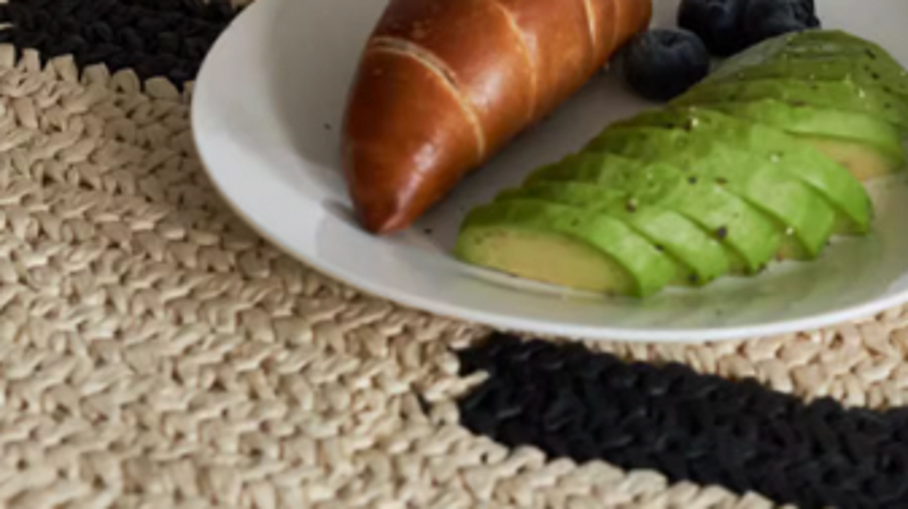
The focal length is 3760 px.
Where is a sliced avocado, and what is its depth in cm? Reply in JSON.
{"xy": [731, 173], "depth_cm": 76.9}
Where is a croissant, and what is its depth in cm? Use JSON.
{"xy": [478, 60], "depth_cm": 79.8}
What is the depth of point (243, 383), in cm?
74.8
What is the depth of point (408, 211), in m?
0.782
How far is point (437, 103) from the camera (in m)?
0.790
